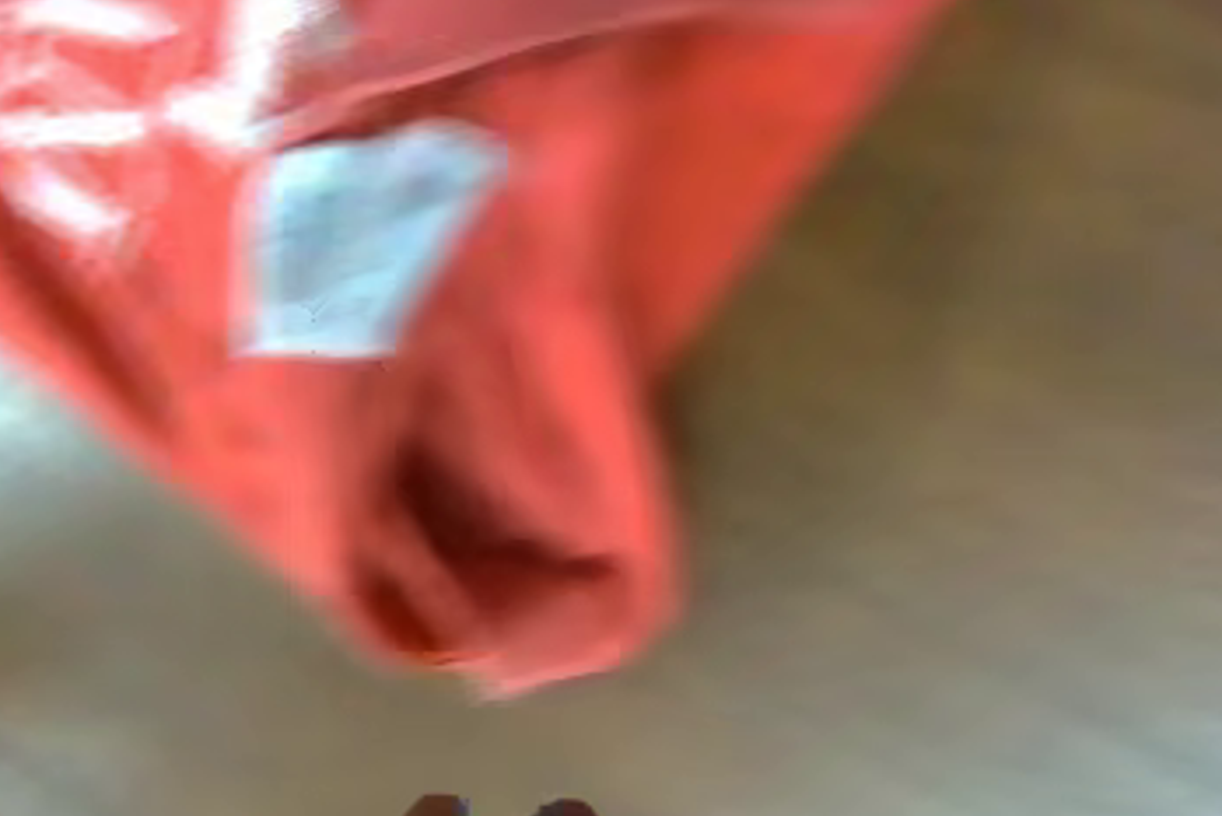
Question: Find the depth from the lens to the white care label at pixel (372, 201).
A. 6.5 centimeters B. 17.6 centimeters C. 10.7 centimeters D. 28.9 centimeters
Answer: B

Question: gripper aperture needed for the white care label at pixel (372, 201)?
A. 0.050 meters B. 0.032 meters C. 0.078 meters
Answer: B

